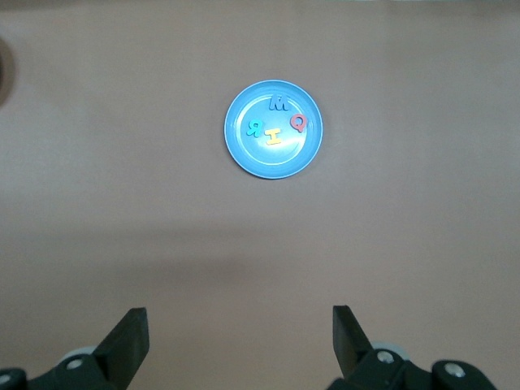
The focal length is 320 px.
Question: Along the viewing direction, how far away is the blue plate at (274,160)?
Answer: roughly 65.0 cm

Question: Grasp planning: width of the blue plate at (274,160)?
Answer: roughly 19.6 cm

